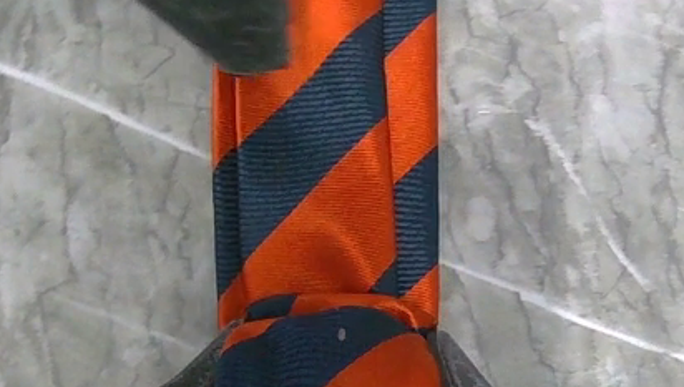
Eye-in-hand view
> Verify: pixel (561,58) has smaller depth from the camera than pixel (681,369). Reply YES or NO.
NO
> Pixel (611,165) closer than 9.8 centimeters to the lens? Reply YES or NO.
NO
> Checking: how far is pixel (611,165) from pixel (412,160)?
4.6 centimeters
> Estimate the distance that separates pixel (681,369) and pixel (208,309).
10.3 centimeters
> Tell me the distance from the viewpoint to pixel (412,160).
15.9 centimeters
